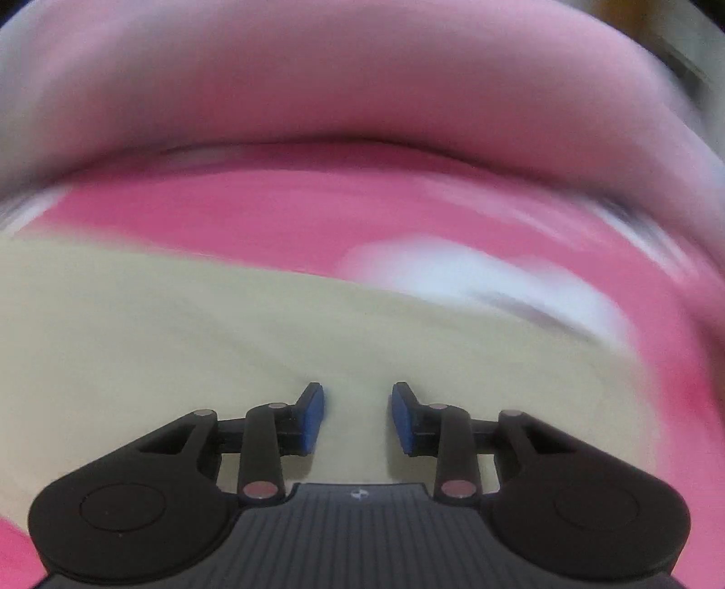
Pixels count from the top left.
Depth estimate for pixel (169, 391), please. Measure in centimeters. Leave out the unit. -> 14.2
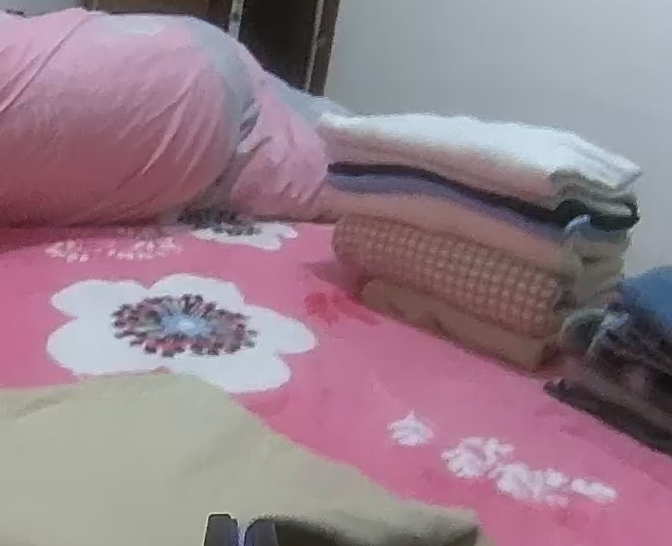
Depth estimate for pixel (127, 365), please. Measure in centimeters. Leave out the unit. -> 50.0
